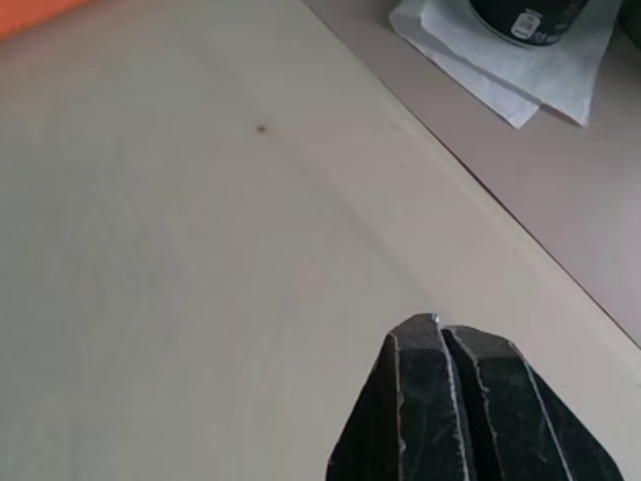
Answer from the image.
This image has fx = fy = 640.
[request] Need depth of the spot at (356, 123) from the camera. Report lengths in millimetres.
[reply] That's 266 millimetres.
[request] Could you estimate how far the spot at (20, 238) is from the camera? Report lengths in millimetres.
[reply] 202 millimetres, roughly.
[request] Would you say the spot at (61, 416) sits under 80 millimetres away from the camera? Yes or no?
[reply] No.
